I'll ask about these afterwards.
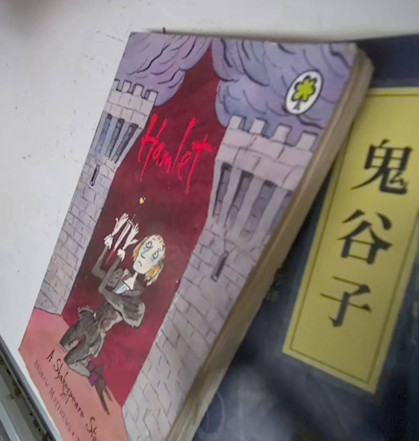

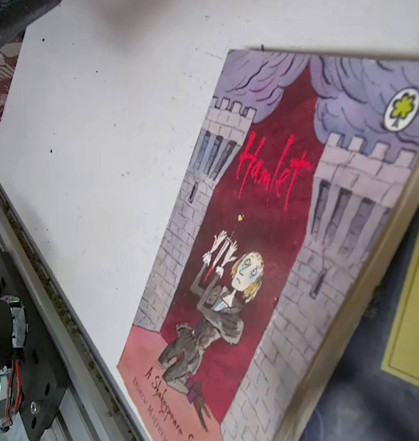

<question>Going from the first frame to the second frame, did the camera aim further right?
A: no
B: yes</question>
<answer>A</answer>
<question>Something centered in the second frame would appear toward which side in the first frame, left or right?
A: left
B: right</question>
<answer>A</answer>
